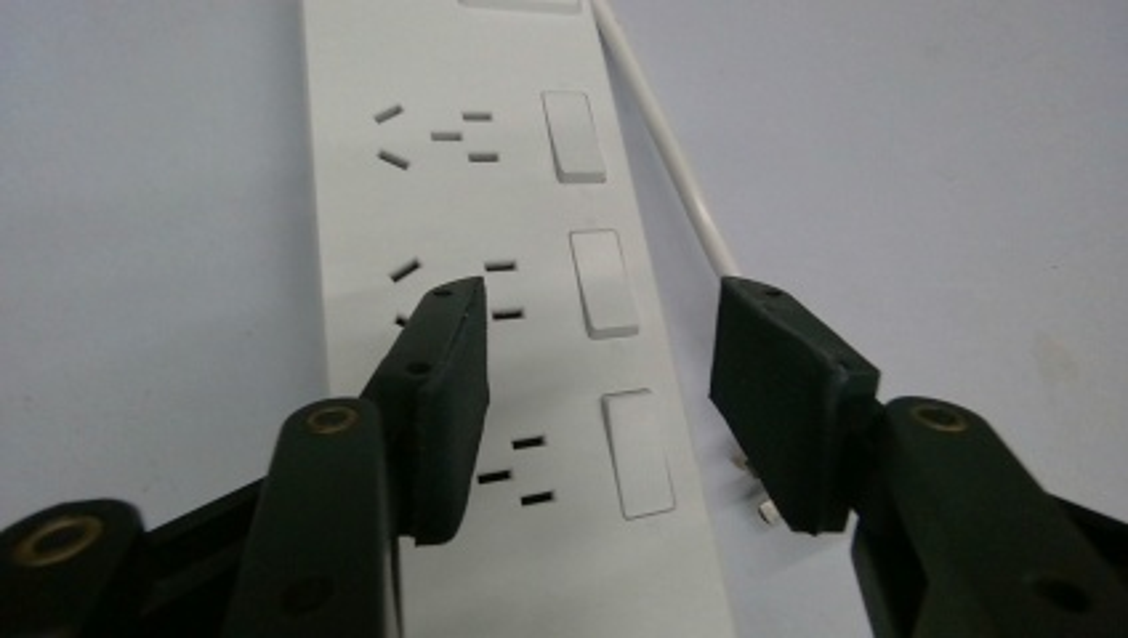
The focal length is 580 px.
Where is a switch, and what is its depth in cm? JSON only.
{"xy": [629, 408], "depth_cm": 14.3}
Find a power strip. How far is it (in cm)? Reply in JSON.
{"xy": [472, 171], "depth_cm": 15.1}
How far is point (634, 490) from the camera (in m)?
0.137
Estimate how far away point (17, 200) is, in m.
0.142
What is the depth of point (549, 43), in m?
0.171
